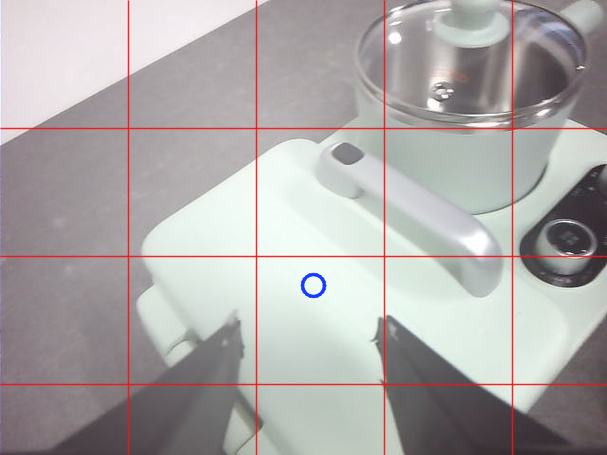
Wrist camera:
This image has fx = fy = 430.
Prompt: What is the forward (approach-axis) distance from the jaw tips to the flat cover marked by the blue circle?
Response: Approximately 5.4 inches.

